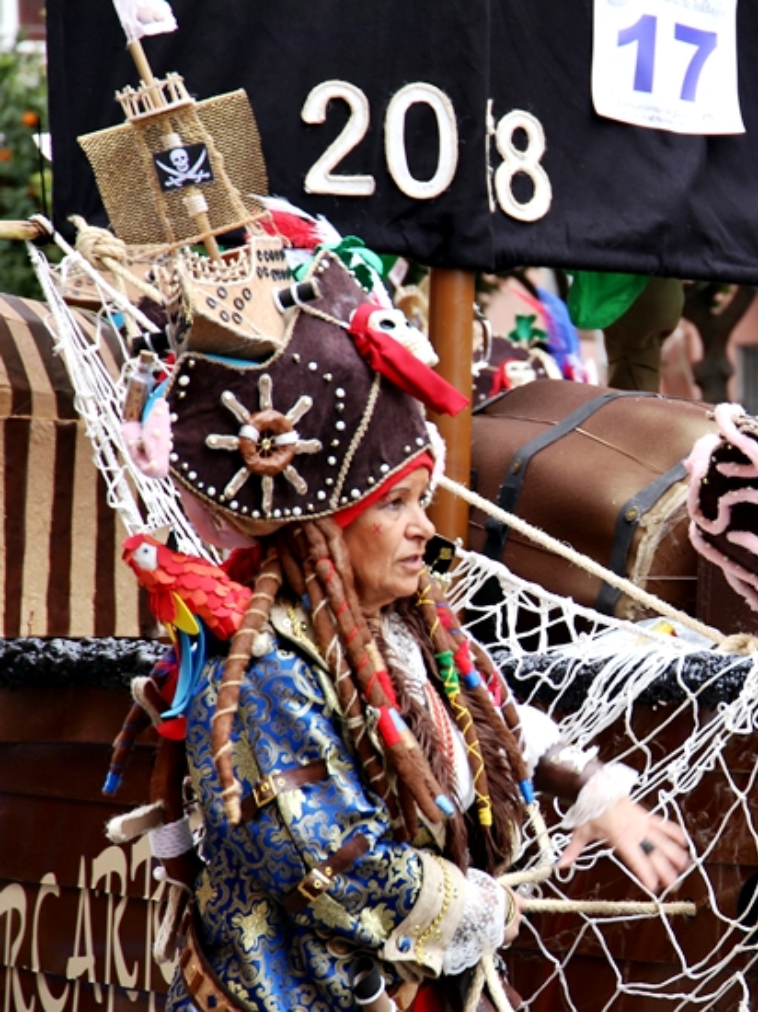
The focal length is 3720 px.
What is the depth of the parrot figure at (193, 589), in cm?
488.7
